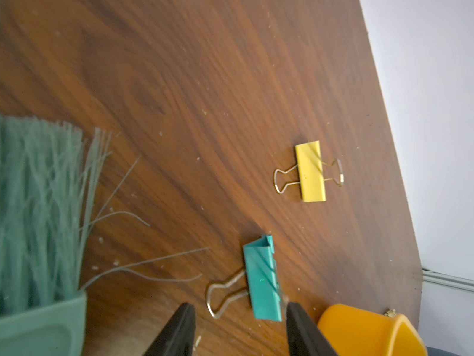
Query: I'm the arm. In my wrist camera, how far is the yellow clip at pixel x=311, y=171 above or below where I'm pointing in cm?
Result: 2.0 cm up
Query: I'm the arm. In my wrist camera, how far is the brush at pixel x=15, y=200 above or below where I'm pointing in cm?
Result: 5.3 cm up
Query: How close are the fingertips to the teal clip at pixel x=261, y=277, distance-wise in cm?
Result: 4.9 cm
Query: Depth reading at the yellow clip at pixel x=311, y=171 in cm?
Result: 18.4 cm
Query: In the left-right direction, how far is the yellow clip at pixel x=311, y=171 from the fingers in cm?
Result: 6.7 cm right
